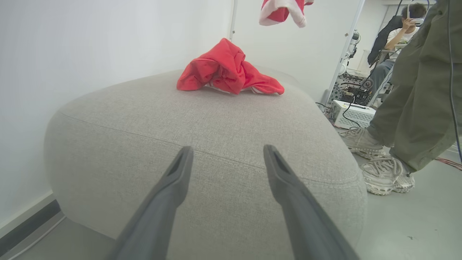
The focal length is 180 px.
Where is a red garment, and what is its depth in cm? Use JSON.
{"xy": [220, 69], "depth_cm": 32.4}
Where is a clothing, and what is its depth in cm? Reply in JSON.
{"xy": [411, 123], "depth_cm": 60.2}
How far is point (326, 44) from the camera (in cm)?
132.4
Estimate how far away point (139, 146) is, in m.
0.24
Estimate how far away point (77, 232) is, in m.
0.42
